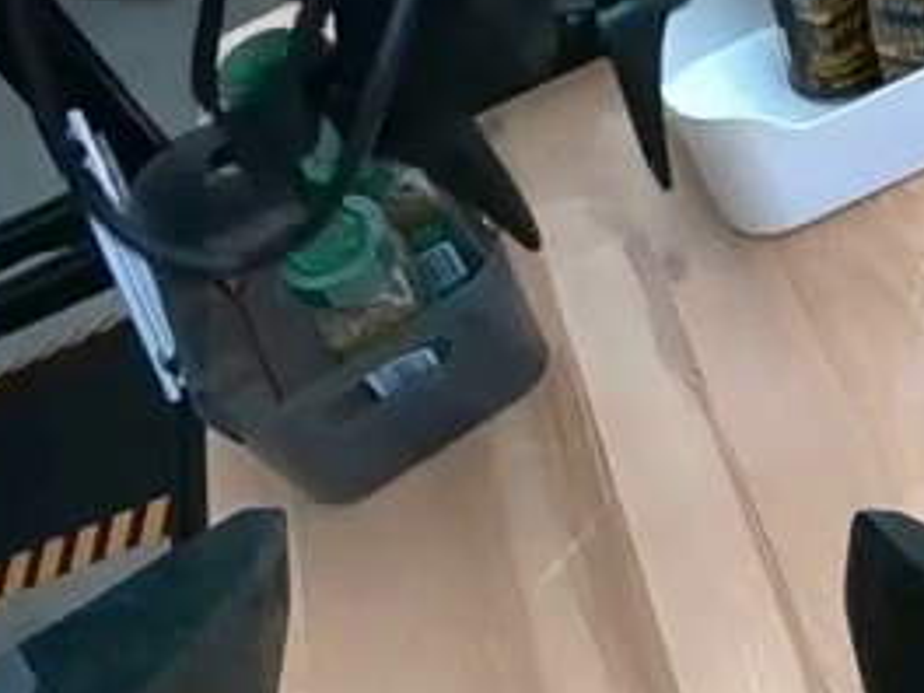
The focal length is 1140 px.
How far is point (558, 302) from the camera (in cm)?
51.0
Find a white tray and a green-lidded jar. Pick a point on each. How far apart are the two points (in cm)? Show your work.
White tray: at (792, 155), depth ≈ 44.3 cm
Green-lidded jar: at (351, 278), depth ≈ 42.6 cm
Difference across the image ≈ 17.7 cm
Depth difference = 44.3 - 42.6 = 1.7 cm
Total distance = √(difference across the image² + depth difference²) = √(17.7² + 1.7²) = 17.8 cm
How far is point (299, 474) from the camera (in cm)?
47.0
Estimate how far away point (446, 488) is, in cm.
47.6
